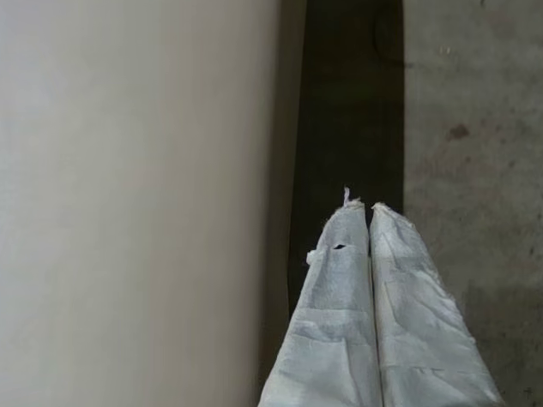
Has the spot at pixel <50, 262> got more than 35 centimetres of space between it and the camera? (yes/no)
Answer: No.
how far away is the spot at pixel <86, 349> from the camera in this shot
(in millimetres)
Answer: 221 millimetres.
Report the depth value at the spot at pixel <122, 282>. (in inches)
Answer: 9.0 inches.
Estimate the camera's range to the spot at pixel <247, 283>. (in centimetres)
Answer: 23.9 centimetres.
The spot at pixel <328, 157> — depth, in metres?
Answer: 0.702 metres.
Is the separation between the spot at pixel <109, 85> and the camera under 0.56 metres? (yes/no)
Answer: Yes.
